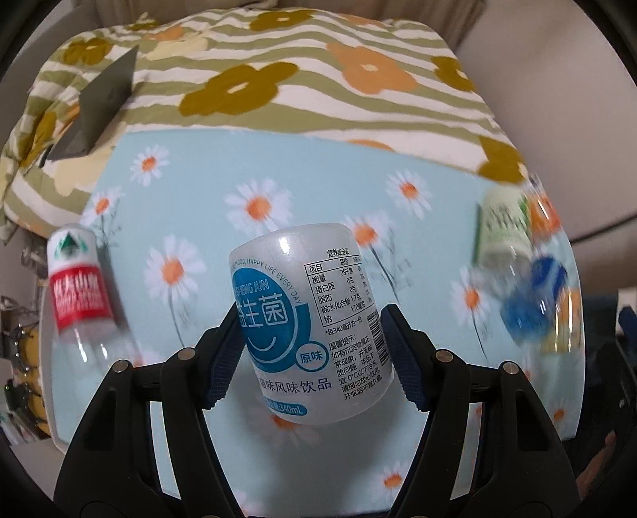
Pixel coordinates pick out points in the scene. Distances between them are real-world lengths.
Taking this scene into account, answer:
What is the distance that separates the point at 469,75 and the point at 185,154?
132.9cm

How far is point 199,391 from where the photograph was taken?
6.0cm

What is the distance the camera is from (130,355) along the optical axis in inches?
6.14

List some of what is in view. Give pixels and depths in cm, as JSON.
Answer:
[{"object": "white cup", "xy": [307, 319], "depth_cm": 7.8}]

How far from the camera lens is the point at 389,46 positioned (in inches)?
27.30

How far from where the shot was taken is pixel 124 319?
0.165m

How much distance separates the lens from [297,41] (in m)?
0.567

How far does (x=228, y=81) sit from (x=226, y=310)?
619mm

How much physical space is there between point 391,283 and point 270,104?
458 millimetres

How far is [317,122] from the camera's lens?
471mm

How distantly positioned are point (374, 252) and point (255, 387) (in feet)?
0.506

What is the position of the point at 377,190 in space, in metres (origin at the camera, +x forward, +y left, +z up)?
(0.239, -0.061, 0.054)

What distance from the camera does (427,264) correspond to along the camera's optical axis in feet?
0.722

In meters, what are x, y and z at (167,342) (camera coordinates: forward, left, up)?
(0.168, 0.127, -0.083)

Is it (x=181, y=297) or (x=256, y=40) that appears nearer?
(x=181, y=297)

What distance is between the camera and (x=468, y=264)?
227 millimetres

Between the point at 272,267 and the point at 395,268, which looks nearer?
the point at 272,267

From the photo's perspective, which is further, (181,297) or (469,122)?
(469,122)
